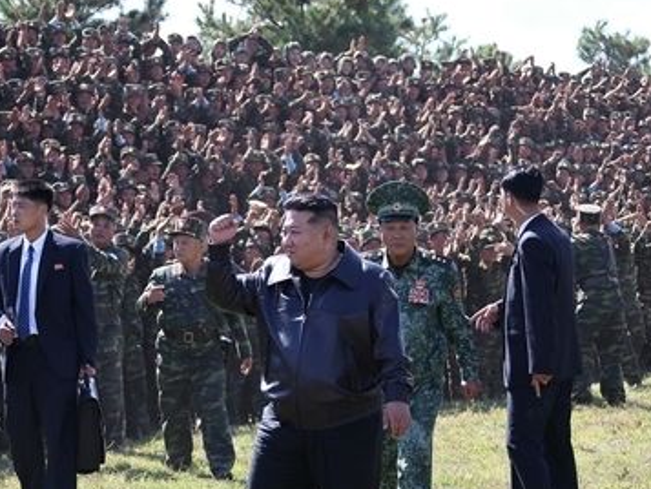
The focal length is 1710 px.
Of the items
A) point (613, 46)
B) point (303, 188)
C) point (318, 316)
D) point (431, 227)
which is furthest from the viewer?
point (613, 46)

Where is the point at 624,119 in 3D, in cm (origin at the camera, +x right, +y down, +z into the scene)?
(575, -240, 3305)

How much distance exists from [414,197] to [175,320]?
4.04 meters

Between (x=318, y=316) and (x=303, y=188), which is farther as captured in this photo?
(x=303, y=188)

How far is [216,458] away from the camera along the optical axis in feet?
41.3

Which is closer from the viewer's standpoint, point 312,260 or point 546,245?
point 312,260

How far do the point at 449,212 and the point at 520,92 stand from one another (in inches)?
398

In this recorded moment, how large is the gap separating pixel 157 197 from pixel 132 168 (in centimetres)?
92

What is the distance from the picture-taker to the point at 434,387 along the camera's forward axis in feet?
30.5

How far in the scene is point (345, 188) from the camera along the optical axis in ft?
75.3

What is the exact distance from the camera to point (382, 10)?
156ft

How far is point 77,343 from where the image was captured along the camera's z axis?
9747 millimetres

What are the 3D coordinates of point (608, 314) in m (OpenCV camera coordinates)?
(2.84, 0.71, 17.30)

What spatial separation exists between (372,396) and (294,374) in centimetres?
36

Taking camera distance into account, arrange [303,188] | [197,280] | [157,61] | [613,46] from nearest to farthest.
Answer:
[197,280] → [303,188] → [157,61] → [613,46]

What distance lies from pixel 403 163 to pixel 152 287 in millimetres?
12891

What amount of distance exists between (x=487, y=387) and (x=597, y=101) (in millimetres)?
15788

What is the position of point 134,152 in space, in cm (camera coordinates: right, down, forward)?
(-231, -111, 2056)

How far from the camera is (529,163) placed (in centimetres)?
2902

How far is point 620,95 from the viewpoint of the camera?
113 ft

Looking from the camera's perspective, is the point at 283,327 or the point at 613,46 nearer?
the point at 283,327

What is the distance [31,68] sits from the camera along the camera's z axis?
75.3ft

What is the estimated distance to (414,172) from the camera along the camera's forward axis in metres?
25.1
